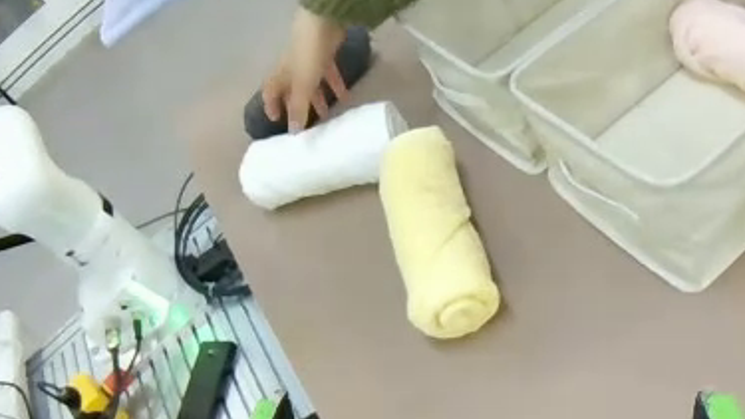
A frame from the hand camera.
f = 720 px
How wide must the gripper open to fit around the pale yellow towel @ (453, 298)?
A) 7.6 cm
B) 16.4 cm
A)
